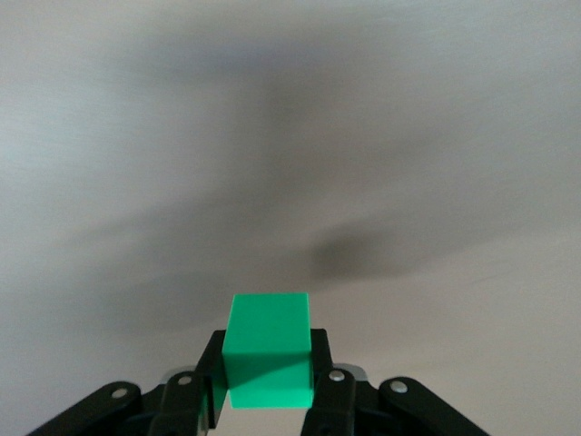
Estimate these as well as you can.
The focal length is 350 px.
[request] How far away does the green cube sit from the point where this was shot in inches? A rough figure will do. Leave out the unit.
[reply] 5
[request] Compute the real length of the green cube. Give it in inches. A rough figure will do. Leave out the unit.
[reply] 2
[request] narrower than 3.2 inches, the green cube? True or false?
[reply] true
